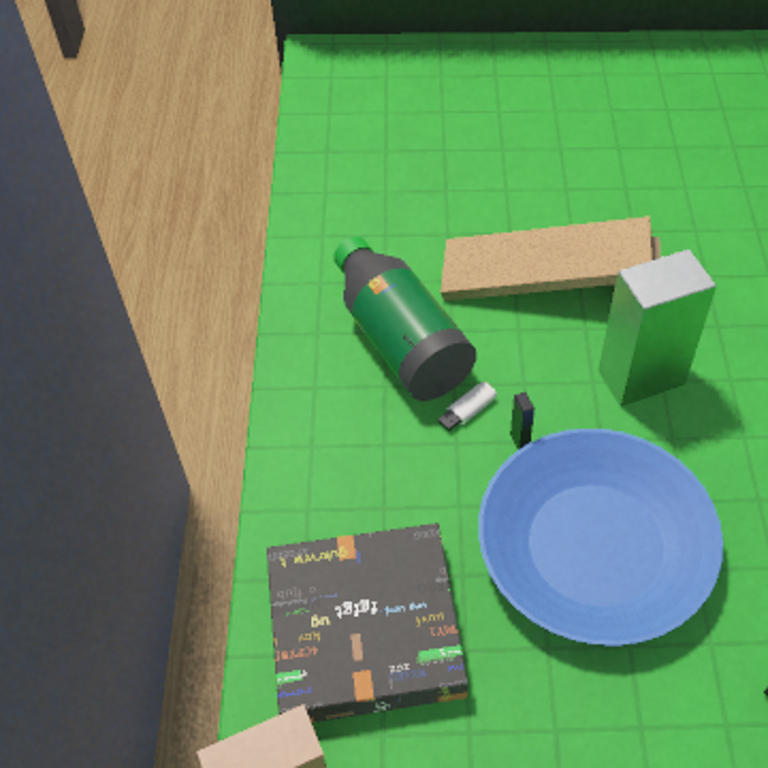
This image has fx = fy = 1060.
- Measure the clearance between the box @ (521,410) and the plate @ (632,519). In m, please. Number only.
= 0.009
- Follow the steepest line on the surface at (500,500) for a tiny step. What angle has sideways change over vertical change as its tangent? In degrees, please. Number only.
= 56
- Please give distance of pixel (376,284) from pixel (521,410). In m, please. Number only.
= 0.151
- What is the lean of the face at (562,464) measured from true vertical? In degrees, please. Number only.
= 57
